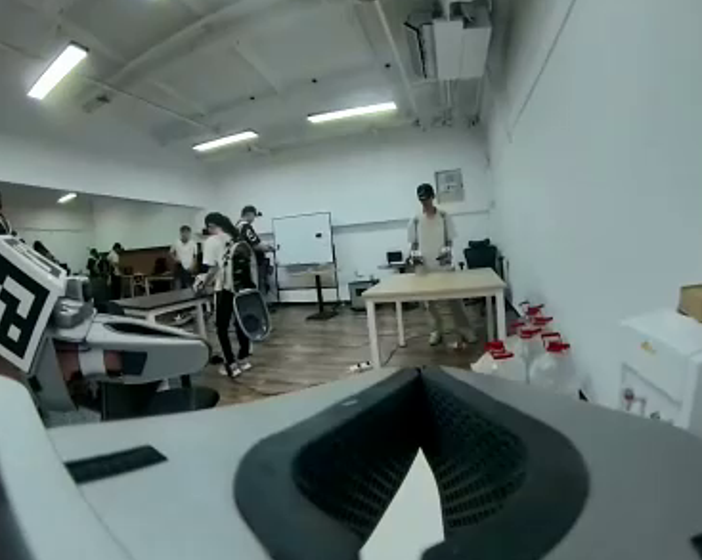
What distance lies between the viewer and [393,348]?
3.114 metres

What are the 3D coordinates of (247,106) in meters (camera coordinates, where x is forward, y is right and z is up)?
(4.114, -1.769, 2.675)

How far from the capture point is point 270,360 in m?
3.177

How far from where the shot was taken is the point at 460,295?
6.270 ft

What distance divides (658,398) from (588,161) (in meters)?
1.180

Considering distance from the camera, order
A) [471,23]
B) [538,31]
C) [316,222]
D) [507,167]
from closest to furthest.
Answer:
[538,31] < [471,23] < [507,167] < [316,222]

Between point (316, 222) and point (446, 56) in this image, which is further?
point (316, 222)

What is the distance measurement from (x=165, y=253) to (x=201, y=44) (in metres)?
4.325

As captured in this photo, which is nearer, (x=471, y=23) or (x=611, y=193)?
(x=611, y=193)

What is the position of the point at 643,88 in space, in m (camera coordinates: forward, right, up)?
(0.503, 0.940, 0.600)

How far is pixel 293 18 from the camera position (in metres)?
2.325

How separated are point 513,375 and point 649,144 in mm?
1268

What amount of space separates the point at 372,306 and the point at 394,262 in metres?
2.712

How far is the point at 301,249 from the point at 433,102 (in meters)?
3.528

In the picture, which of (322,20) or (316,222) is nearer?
(322,20)

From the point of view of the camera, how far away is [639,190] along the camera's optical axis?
2.229ft

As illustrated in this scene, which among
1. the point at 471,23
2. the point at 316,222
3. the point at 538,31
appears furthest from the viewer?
the point at 316,222

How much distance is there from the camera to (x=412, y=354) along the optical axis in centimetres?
288.7

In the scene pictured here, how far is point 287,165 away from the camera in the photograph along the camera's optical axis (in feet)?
17.742

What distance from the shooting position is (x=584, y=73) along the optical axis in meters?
0.831

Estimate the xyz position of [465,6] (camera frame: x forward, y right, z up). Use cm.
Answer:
(164.9, 87.4, 231.9)

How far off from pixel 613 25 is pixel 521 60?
4.627ft

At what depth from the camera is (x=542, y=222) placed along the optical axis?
1909mm
